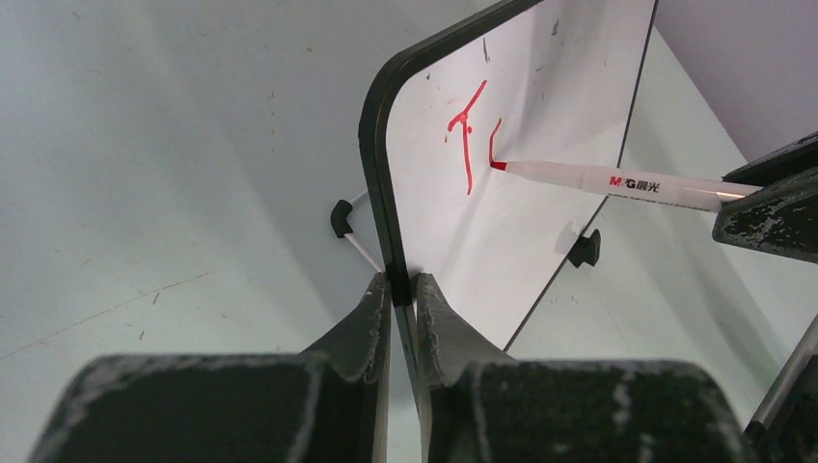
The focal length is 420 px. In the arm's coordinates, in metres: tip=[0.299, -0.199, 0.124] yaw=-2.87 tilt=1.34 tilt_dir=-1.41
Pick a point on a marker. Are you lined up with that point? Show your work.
Marker: pixel (691, 193)
Going straight down, the gripper lands at: (326, 343)
Offset right in the image ≈ 0.074 m
Offset up in the image ≈ 0.022 m
Image right, in the arm's axes = (cos(yaw), sin(yaw)) = (cos(-2.87), sin(-2.87)) = (-0.963, -0.268)
Image up, in the arm's axes = (-sin(yaw), cos(yaw)) = (0.268, -0.963)
Move = offset right × image right + offset up × image up = 0.074 × (-0.963, -0.268) + 0.022 × (0.268, -0.963) = (-0.065, -0.041) m
New position = tip + move = (0.299, -0.199) + (-0.065, -0.041) = (0.234, -0.240) m
Distance to move = √((-0.065)² + (-0.041)²) = 0.077 m
Lined up (within 0.02 m)? 0.077 ≥ 0.02, so no
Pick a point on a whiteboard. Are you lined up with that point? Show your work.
Whiteboard: pixel (532, 67)
Going straight down, the gripper lands at: (326, 343)
Offset right in the image ≈ 0.035 m
Offset up in the image ≈ 0.083 m
Image right, in the arm's axes = (cos(yaw), sin(yaw)) = (cos(-2.87), sin(-2.87)) = (-0.963, -0.268)
Image up, in the arm's axes = (-sin(yaw), cos(yaw)) = (0.268, -0.963)
Move = offset right × image right + offset up × image up = 0.035 × (-0.963, -0.268) + 0.083 × (0.268, -0.963) = (-0.011, -0.089) m
New position = tip + move = (0.299, -0.199) + (-0.011, -0.089) = (0.288, -0.288) m
Distance to move = √((-0.011)² + (-0.089)²) = 0.090 m
Lined up (within 0.02 m)? 0.090 ≥ 0.02, so no
